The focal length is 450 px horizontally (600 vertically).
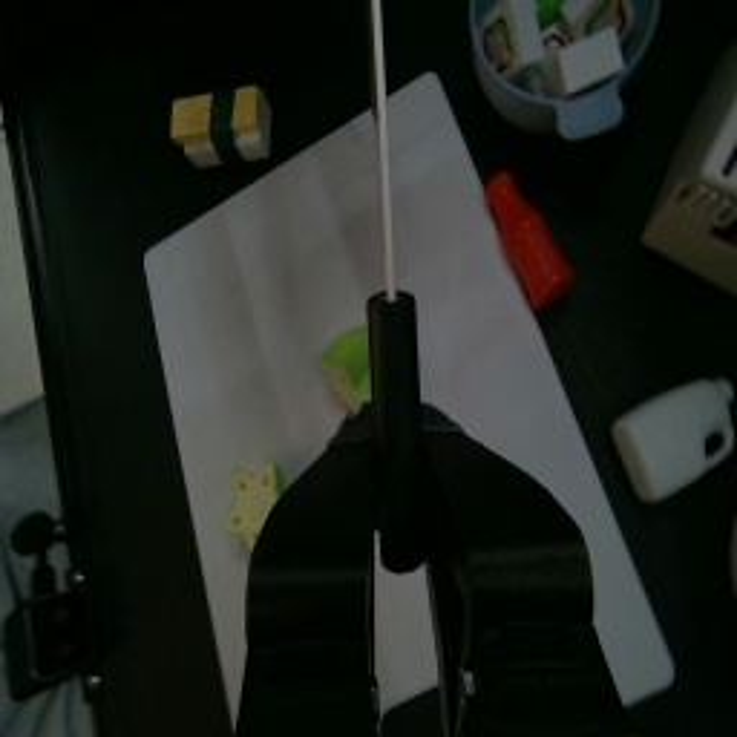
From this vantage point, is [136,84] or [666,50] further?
[136,84]

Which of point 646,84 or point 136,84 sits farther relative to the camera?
point 136,84

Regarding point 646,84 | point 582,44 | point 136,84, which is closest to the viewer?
point 582,44

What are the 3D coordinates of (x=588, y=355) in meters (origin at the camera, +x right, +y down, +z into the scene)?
(0.147, -0.007, 0.299)

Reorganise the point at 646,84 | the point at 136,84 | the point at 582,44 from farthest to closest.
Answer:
1. the point at 136,84
2. the point at 646,84
3. the point at 582,44

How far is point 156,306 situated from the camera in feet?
1.13

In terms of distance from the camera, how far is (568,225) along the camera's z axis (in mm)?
315

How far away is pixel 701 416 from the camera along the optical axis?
26.0cm

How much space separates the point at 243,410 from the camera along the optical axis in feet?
1.04

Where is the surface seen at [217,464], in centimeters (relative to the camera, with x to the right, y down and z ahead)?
(-10.3, 4.9, 31.2)

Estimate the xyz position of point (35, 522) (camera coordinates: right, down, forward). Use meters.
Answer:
(-0.236, 0.081, 0.319)

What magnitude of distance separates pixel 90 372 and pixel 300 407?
167 mm

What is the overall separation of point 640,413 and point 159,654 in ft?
1.06

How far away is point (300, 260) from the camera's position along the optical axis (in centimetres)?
33.8

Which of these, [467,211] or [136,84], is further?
[136,84]

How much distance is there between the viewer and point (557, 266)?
0.29 meters

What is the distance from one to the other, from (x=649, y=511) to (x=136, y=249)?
389 mm

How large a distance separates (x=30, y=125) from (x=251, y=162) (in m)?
0.22

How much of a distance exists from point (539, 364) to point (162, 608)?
27.9 cm

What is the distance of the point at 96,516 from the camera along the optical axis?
317mm

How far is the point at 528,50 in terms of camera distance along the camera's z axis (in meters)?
0.29

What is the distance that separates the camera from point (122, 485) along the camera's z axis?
319 millimetres

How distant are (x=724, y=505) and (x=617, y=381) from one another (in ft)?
0.26
